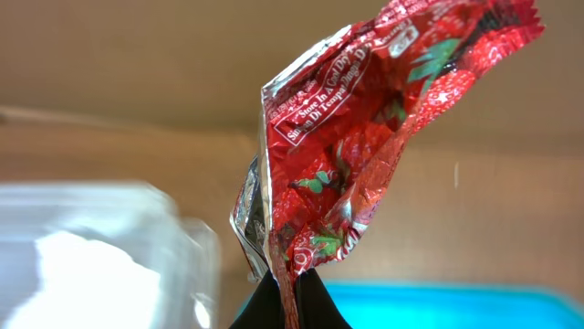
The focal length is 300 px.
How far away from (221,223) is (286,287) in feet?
0.91

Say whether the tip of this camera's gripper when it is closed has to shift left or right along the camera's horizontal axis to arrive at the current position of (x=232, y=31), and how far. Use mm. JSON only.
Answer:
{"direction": "left", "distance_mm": 50}

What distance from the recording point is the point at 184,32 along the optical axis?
249mm

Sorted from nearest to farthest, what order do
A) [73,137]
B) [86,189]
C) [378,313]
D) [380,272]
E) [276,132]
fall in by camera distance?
1. [276,132]
2. [378,313]
3. [380,272]
4. [86,189]
5. [73,137]

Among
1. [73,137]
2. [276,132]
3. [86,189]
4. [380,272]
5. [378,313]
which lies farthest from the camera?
[73,137]

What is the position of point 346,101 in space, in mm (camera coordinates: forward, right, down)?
(83, 15, -18)

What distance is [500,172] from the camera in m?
0.36

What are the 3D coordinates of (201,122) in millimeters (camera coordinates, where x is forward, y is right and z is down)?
(361, -112, -52)

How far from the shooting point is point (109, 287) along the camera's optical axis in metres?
0.30

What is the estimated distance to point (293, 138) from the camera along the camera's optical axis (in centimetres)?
8.2

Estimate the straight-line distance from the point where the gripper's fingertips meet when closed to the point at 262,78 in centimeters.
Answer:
22.6

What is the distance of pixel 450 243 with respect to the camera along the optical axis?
0.32 metres

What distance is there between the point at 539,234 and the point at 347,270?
0.22 metres

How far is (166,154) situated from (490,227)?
0.40 metres

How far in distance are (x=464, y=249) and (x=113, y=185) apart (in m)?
0.41

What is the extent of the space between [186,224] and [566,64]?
1.261 feet

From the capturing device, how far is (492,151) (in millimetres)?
349

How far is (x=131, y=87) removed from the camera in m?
0.32

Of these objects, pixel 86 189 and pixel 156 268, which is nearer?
pixel 156 268

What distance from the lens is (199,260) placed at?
30.7 centimetres

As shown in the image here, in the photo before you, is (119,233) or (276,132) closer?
(276,132)

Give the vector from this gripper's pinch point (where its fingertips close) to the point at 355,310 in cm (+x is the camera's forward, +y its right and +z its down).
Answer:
(18.7, 6.0, 10.5)

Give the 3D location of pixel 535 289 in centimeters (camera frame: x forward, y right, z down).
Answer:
(29.0, 24.0, 12.3)

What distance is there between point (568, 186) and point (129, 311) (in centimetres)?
50.1

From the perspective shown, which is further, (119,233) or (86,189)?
(86,189)

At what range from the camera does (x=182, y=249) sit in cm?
31.4

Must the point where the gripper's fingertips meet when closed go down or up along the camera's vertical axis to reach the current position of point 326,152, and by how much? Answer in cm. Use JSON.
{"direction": "up", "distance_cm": 3.7}
